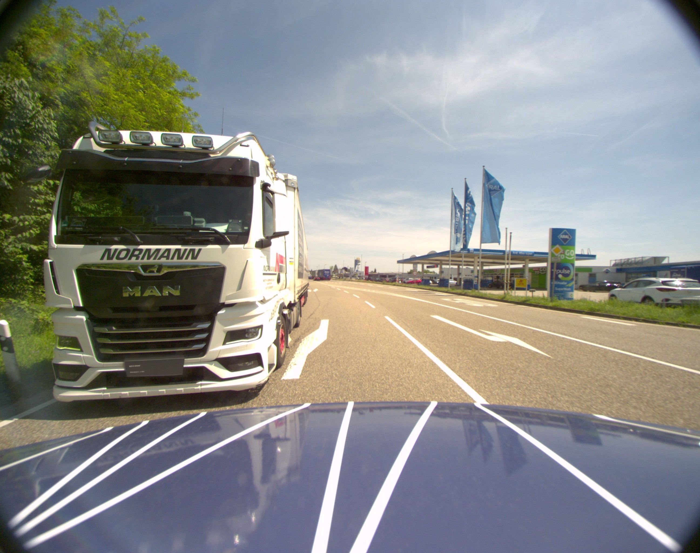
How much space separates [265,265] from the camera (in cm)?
346

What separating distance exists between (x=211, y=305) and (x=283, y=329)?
6.98ft

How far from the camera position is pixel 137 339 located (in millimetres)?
2876

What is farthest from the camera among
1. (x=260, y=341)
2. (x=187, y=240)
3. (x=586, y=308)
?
(x=586, y=308)

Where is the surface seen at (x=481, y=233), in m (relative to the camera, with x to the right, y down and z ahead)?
(9.93, -3.46, 18.82)

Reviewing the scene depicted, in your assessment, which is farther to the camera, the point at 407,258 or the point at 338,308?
the point at 407,258

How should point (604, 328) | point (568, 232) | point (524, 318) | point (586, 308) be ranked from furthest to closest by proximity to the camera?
point (568, 232)
point (586, 308)
point (524, 318)
point (604, 328)

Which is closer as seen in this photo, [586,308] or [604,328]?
[604,328]

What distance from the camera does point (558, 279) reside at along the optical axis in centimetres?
1221

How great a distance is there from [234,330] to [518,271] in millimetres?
56785

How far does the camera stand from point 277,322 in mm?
4118

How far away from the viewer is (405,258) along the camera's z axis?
53237 millimetres

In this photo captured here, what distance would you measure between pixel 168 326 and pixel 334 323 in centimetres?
632

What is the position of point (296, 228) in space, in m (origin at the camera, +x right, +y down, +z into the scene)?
(-1.34, -1.24, 5.99)

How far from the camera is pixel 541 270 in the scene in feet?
142

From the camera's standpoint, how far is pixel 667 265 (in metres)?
30.4

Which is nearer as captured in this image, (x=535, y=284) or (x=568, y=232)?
(x=568, y=232)

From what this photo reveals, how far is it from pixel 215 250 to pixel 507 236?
1821 cm

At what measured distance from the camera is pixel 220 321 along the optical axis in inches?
120

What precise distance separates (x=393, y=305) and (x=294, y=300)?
29.0 ft

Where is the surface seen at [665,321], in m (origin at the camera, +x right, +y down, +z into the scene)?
(9.82, 1.33, 7.69)

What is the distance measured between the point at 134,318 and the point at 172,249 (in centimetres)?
87

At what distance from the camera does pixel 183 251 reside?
9.43 ft
